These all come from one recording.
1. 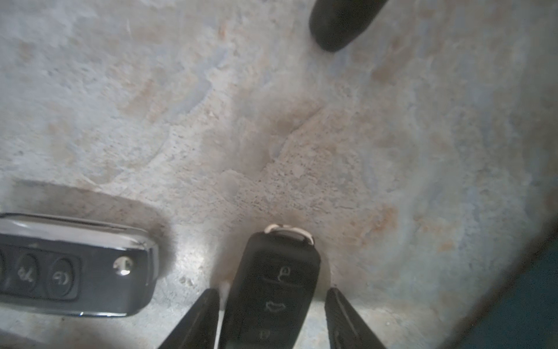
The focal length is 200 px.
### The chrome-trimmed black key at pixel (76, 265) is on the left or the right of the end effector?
Left

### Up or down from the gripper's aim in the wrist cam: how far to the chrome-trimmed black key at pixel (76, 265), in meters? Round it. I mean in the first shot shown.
0.03m up

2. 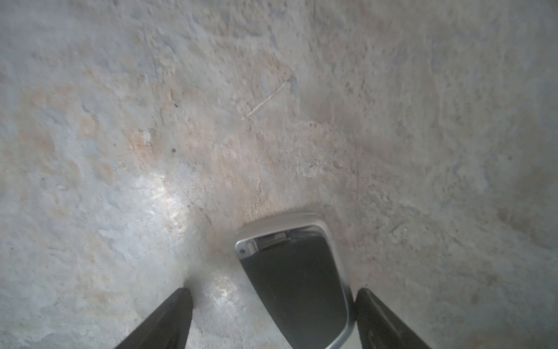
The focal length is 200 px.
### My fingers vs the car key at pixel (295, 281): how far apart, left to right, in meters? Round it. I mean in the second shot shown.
0.01m right

